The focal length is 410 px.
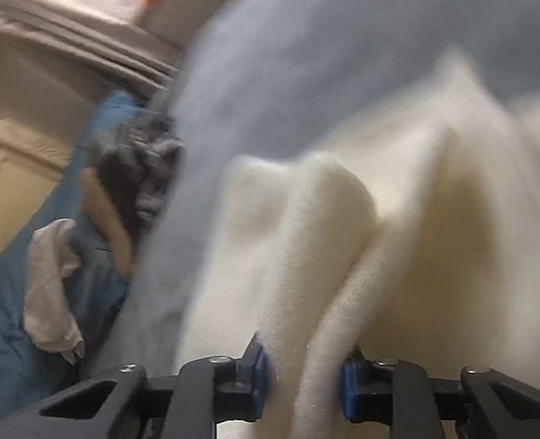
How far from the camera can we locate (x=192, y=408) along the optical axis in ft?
0.248

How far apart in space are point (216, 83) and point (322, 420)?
648 mm

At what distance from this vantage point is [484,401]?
6.8 cm

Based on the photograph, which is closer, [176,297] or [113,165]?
[176,297]

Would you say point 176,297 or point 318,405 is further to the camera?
point 176,297

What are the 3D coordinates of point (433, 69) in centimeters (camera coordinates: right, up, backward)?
(10.8, 10.3, -25.3)

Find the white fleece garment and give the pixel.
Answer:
(418, 217)

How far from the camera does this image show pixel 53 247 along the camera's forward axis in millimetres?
769

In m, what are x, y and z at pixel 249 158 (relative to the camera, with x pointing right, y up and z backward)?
(-0.022, 0.065, -0.440)

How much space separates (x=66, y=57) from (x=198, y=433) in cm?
182.5

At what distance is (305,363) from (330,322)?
0.55 inches

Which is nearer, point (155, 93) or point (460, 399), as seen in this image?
point (460, 399)

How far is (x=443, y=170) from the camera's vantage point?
0.521 ft

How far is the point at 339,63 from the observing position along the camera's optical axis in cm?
36.1

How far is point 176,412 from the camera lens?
0.074 meters

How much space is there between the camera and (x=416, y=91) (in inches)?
10.19

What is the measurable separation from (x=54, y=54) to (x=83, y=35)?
144mm

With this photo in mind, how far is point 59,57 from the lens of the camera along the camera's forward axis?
1.518 meters
